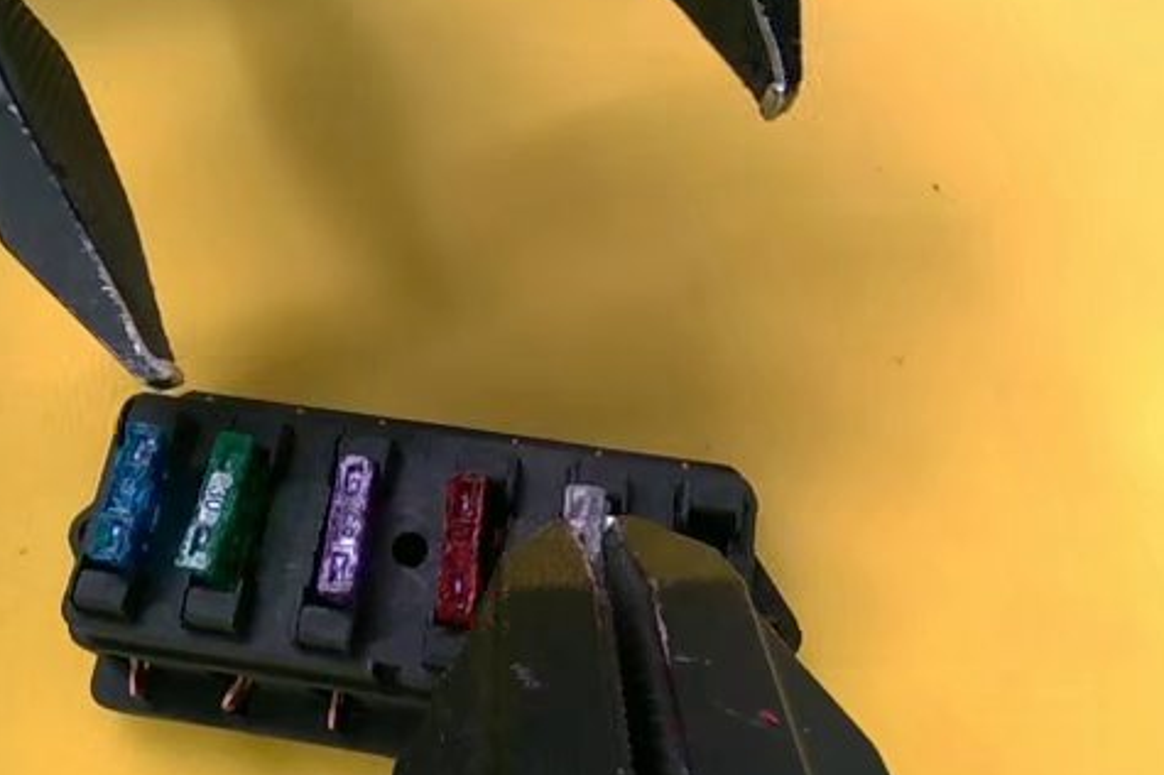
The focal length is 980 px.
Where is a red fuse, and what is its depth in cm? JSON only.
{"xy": [464, 560], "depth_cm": 13.0}
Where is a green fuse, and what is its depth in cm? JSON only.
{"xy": [229, 511], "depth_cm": 13.0}
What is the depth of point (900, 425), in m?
0.161
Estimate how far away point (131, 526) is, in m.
0.130
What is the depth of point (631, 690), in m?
0.073
